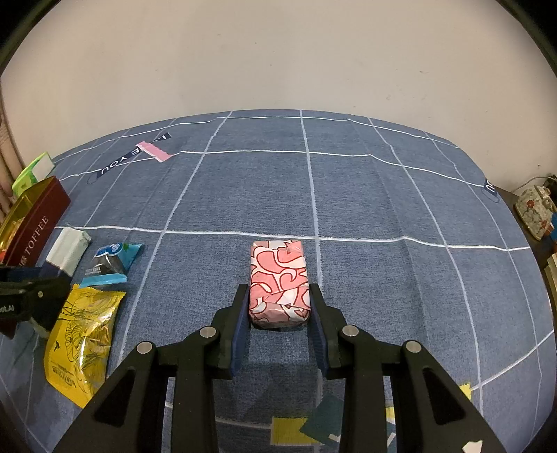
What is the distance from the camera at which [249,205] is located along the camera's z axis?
0.181 metres

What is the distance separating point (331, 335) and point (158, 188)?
0.216 m

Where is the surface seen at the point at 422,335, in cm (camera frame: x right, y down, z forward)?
(9.4, 6.3, 10.5)

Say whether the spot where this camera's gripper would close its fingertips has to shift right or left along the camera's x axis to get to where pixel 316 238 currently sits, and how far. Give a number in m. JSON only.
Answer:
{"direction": "right", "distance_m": 0.028}

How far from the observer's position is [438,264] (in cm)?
13.9

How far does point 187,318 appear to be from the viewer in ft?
0.390

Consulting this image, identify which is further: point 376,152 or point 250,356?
point 376,152

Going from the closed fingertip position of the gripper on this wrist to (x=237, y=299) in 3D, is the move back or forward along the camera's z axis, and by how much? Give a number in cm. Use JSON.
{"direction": "back", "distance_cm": 2.9}

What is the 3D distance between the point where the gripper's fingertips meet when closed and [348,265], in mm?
53

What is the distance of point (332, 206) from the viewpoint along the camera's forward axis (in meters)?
0.180

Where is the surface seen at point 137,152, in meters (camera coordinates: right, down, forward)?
(-0.225, -0.137, 0.271)

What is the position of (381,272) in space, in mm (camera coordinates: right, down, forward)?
(73, 25, 137)

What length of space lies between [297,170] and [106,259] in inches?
7.53

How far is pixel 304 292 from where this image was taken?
108 mm

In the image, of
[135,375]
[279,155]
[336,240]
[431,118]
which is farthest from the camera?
[431,118]

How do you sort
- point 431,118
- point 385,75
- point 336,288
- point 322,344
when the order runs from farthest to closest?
point 431,118 > point 385,75 > point 336,288 > point 322,344

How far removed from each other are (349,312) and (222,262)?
9.0cm

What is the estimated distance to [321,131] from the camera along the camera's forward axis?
0.276m

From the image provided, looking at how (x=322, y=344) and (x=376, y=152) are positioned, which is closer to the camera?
(x=322, y=344)

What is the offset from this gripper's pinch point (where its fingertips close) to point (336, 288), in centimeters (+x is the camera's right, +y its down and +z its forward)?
(3.7, -0.4, 0.2)

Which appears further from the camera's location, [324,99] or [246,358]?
[324,99]

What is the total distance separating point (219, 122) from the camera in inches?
12.26

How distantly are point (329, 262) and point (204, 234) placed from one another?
0.097m

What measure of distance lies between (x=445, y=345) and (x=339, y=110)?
38.7 centimetres

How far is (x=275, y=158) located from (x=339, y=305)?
171 millimetres

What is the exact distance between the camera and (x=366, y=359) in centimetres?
6.1

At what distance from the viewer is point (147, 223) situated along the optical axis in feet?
0.560
